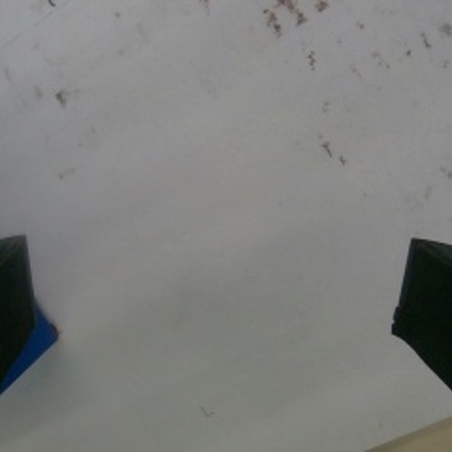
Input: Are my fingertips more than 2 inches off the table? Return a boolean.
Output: True.
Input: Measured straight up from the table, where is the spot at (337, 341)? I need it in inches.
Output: It's 0 inches up.
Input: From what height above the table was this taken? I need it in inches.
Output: It's 9 inches up.
